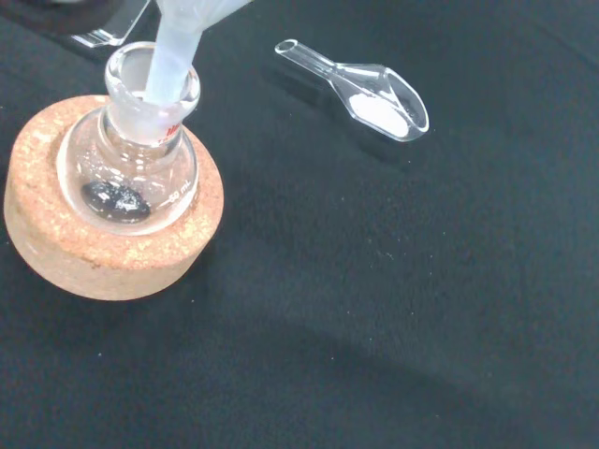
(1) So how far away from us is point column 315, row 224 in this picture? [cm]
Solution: Maybe 29.3 centimeters.
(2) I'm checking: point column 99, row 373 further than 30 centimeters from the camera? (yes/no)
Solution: no
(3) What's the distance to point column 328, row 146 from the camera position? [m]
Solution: 0.327 meters, roughly.
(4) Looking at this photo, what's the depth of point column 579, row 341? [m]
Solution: It's about 0.351 meters away.
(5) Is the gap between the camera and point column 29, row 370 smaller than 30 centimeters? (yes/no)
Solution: yes
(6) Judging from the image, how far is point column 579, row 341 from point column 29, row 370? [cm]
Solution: About 30.5 centimeters.
